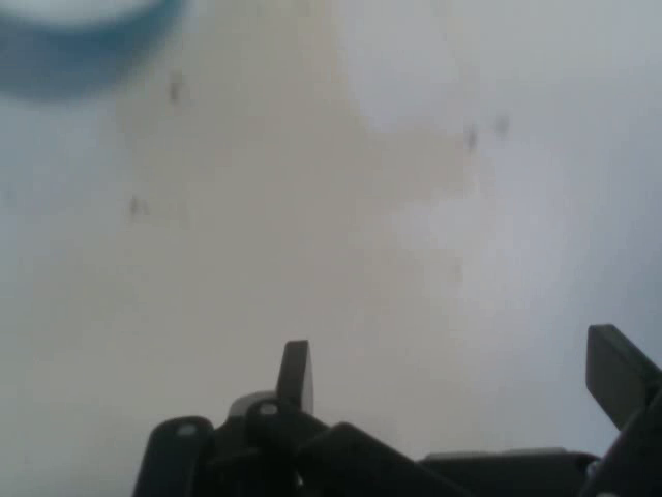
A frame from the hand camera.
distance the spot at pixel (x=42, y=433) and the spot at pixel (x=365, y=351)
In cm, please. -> 16.8
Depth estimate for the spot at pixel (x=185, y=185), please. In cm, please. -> 34.7
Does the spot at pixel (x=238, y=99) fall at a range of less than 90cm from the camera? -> Yes
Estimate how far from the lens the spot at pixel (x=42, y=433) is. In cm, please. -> 31.6
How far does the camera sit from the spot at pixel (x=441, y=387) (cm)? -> 33.5
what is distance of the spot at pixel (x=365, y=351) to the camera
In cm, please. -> 33.6
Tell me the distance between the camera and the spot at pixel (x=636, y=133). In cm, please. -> 37.3
